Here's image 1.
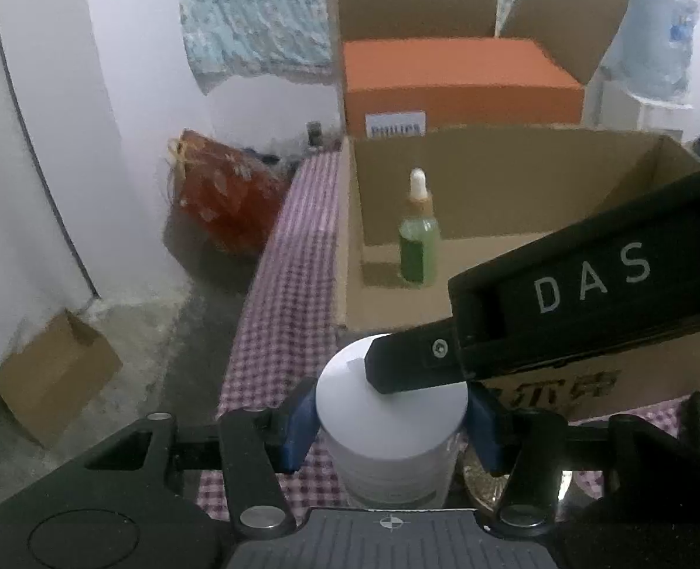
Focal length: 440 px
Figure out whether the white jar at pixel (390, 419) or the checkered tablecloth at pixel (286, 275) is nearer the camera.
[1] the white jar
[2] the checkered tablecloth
1
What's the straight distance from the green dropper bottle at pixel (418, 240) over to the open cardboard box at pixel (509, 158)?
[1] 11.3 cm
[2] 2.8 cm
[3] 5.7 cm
1
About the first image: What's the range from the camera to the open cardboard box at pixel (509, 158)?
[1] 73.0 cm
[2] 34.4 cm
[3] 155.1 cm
2
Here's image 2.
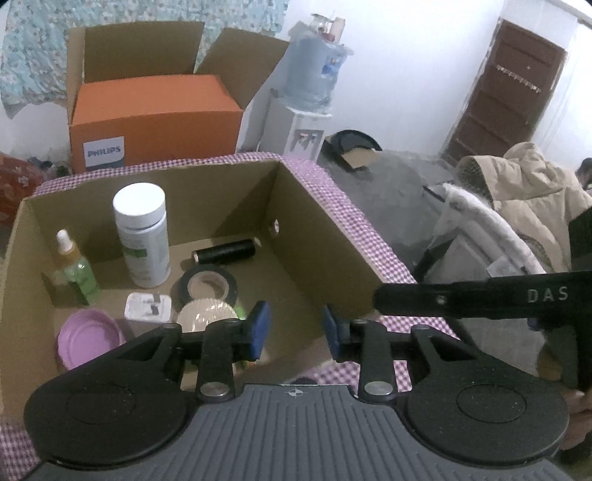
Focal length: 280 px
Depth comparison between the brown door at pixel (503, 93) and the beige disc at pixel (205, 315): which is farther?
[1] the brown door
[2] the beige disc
1
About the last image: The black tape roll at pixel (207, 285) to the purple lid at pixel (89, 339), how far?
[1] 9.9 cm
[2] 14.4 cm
2
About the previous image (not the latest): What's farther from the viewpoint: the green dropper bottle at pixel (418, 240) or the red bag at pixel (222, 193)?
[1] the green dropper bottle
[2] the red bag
2
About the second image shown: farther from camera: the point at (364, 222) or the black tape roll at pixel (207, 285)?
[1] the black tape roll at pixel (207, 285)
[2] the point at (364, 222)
2
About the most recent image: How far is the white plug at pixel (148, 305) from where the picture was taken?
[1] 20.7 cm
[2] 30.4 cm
1
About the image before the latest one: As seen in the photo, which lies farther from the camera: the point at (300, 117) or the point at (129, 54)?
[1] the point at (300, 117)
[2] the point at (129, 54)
1
